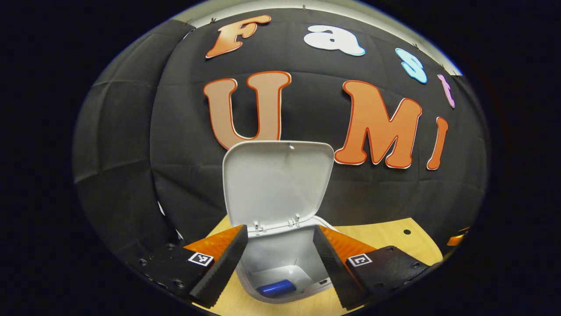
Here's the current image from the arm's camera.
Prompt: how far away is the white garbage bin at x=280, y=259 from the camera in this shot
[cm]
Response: It's roughly 35.8 cm from the lens.

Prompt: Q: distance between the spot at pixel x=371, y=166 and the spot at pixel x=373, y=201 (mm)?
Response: Best guess: 216 mm.

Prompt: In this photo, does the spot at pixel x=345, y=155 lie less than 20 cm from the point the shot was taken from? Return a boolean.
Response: false

